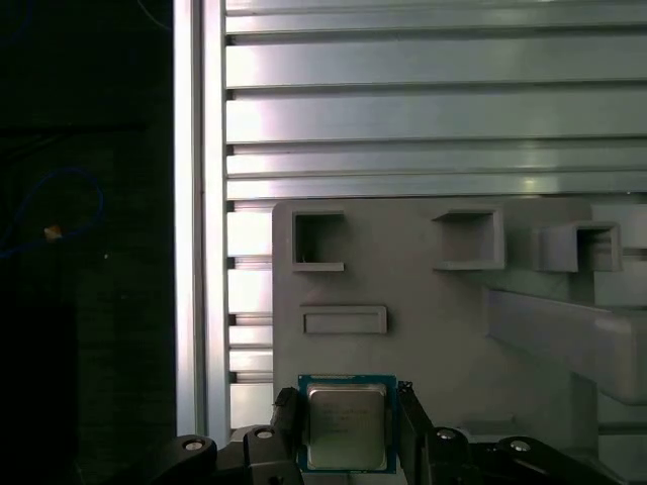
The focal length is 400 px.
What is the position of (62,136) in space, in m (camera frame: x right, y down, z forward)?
(-0.775, -0.327, 1.171)

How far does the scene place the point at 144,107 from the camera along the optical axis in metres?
1.168

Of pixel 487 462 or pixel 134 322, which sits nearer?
pixel 487 462

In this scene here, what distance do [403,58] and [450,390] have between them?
233 millimetres

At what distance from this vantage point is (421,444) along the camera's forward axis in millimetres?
112

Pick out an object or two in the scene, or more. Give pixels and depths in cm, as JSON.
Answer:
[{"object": "cpu", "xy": [346, 429], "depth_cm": 14.3}, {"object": "grey plate", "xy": [435, 323], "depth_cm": 26.9}]

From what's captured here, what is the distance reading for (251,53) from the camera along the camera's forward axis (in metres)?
0.284

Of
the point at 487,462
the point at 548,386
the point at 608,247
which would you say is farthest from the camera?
the point at 548,386

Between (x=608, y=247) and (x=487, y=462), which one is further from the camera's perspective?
(x=608, y=247)

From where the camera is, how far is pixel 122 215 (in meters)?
1.159

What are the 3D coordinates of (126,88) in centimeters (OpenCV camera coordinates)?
(-58.3, -47.0, 117.1)

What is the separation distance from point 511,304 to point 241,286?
0.174 meters

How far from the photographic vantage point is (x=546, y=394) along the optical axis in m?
0.267

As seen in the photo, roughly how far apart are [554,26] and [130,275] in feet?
3.787

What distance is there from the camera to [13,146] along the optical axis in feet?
3.746

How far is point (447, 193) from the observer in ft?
0.914

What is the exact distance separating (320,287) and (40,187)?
123.7 cm

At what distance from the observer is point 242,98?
0.287 m
